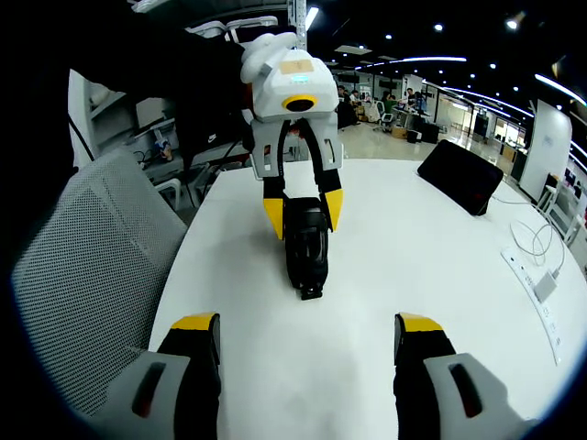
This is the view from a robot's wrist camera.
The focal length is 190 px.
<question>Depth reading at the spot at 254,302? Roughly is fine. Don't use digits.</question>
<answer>Twenty centimetres</answer>
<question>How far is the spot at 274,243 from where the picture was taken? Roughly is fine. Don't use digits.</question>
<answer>Twenty-eight centimetres</answer>
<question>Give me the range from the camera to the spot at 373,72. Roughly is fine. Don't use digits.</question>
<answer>Four hundred twenty-six centimetres</answer>
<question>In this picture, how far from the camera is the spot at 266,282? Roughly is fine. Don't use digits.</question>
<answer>Twenty-three centimetres</answer>
